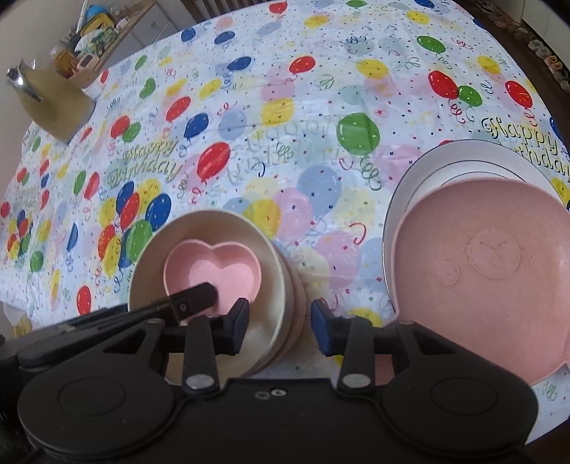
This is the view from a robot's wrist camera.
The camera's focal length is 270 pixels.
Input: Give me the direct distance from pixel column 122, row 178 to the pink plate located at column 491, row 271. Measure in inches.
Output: Around 18.0 in.
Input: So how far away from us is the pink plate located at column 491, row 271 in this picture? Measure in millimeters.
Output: Around 156 mm.
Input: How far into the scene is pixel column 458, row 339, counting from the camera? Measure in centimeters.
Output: Around 14.6 cm.
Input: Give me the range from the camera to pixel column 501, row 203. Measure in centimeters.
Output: Around 15.6 cm.
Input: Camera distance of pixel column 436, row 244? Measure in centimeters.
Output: Around 17.1 cm.
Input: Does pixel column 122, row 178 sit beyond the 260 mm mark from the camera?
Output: Yes.
